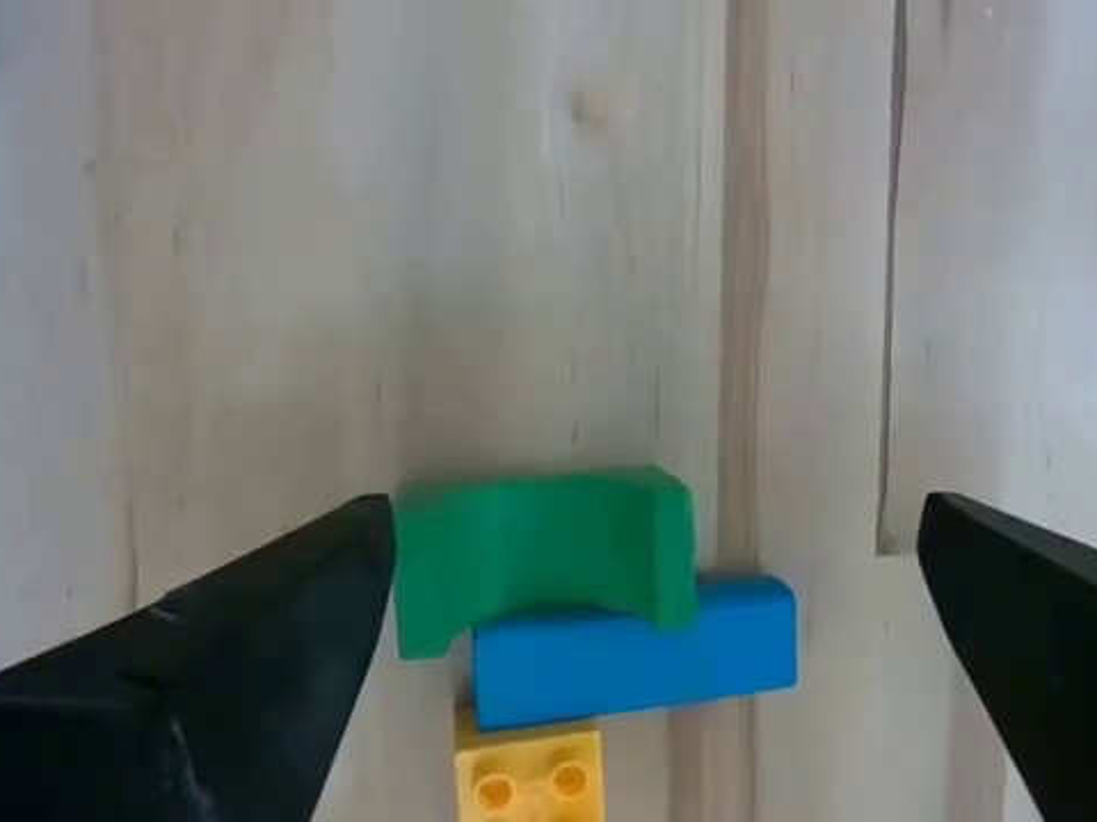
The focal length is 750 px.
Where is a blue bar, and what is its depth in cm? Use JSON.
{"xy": [636, 640], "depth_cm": 16.6}
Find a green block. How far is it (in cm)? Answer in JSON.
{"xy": [542, 560], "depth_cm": 16.6}
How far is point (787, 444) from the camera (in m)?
0.186
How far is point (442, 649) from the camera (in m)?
0.155
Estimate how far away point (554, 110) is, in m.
0.167
